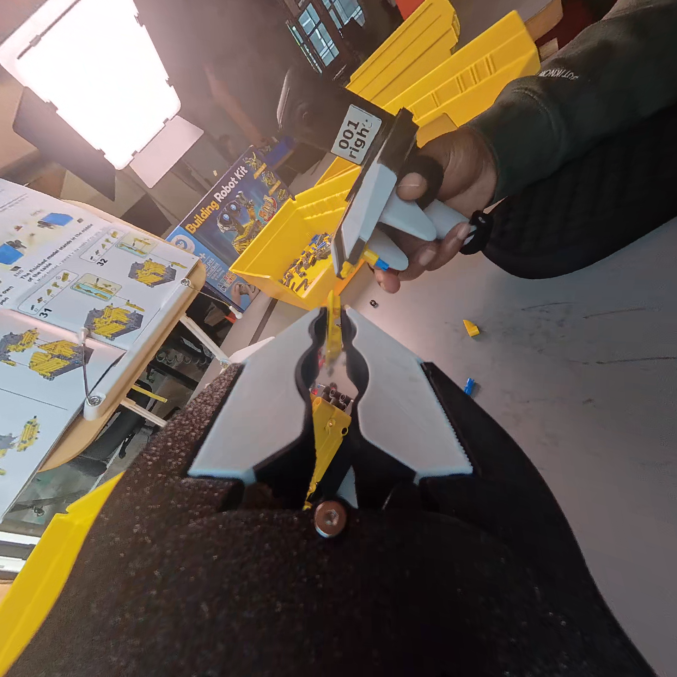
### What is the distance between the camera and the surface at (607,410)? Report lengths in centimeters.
~16.1 cm.

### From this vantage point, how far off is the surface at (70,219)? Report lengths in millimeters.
~402 mm.

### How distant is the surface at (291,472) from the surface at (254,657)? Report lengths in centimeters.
~3.4 cm.

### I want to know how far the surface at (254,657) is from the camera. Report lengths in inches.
~1.5 in.

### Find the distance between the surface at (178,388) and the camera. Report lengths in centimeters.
~260.7 cm.

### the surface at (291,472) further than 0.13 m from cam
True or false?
False.

